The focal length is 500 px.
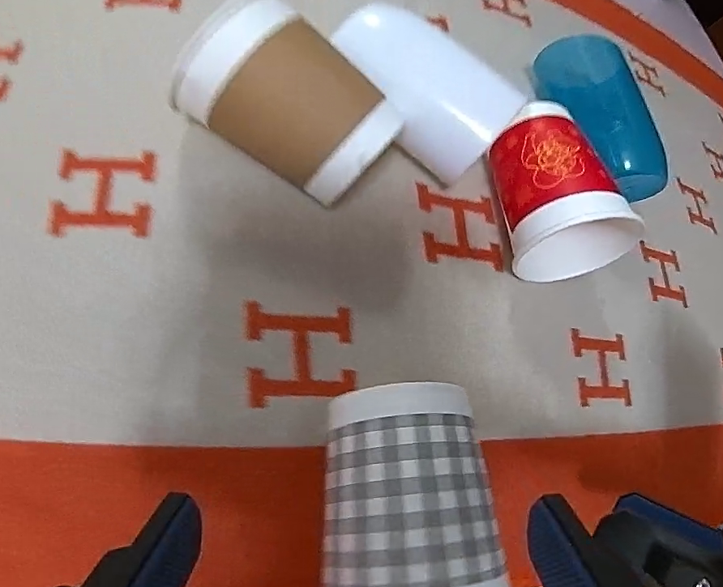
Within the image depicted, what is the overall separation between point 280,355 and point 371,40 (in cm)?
15.0

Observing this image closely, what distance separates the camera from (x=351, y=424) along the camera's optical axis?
6.34 inches

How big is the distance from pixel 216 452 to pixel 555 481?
0.165 metres

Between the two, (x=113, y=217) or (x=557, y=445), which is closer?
(x=113, y=217)

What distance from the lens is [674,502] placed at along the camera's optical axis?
0.828 feet

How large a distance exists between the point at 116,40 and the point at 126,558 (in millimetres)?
253

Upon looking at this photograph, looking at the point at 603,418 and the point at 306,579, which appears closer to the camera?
the point at 306,579

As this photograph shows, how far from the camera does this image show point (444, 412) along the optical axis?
6.25 inches

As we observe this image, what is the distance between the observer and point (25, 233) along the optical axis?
178mm

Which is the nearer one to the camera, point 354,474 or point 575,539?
point 575,539

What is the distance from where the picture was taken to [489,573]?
0.134 meters

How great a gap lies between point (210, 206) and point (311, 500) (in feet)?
0.433

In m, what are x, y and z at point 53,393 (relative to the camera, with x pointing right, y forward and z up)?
(-0.119, 0.164, -0.035)

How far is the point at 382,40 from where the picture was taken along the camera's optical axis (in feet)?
0.695

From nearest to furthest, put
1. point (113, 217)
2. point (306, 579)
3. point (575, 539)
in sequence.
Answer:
point (575, 539), point (306, 579), point (113, 217)

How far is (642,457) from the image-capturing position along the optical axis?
0.252 m

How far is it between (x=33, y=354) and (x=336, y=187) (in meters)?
0.138

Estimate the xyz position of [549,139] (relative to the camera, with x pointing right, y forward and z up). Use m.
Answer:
(0.089, 0.222, 0.077)

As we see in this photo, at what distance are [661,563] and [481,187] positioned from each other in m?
0.208

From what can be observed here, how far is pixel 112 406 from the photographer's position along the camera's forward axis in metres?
0.170

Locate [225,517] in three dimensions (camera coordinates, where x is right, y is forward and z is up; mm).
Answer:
(-52, 171, -84)

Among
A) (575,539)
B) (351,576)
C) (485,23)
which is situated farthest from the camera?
(485,23)

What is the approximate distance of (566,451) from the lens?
0.764 ft
